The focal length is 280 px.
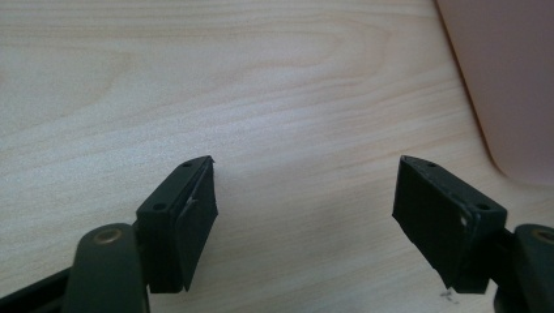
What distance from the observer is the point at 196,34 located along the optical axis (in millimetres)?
123

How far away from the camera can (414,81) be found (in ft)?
0.495

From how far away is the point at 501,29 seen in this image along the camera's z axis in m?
0.133

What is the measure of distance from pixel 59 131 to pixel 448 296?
0.600 ft

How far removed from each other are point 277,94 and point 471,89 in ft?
0.360

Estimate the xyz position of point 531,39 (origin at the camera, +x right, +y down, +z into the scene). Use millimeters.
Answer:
(111, -51, 123)

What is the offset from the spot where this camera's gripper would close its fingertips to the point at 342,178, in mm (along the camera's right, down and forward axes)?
(21, 2, 18)

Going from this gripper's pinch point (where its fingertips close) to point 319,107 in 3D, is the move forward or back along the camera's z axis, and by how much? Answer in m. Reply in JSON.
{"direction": "forward", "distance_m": 0.020}

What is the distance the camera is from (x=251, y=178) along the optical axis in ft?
0.395

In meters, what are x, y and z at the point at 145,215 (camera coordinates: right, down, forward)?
(-0.030, 0.014, 0.065)

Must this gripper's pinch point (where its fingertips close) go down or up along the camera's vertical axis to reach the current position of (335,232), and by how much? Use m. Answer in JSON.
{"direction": "down", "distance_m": 0.026}

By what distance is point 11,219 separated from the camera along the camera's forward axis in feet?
0.316

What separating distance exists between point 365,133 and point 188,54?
0.089 m

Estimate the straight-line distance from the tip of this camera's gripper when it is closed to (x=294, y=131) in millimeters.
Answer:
24

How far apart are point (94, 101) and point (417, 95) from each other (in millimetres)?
151

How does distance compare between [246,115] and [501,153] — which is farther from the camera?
[501,153]

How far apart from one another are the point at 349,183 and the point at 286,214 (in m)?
0.034

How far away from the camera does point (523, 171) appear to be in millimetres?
144

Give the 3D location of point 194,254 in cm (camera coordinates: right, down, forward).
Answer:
(-2.2, 2.6, 7.6)

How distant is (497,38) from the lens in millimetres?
136

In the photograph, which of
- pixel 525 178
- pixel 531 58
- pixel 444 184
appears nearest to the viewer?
pixel 444 184

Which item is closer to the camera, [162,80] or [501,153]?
[162,80]

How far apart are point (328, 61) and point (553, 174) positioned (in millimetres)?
119

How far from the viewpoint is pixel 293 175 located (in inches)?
4.94

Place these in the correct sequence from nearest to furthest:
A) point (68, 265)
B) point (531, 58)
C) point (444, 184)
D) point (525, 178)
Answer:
1. point (444, 184)
2. point (68, 265)
3. point (531, 58)
4. point (525, 178)

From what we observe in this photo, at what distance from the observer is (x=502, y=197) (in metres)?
0.154

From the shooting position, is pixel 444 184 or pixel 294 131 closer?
pixel 444 184
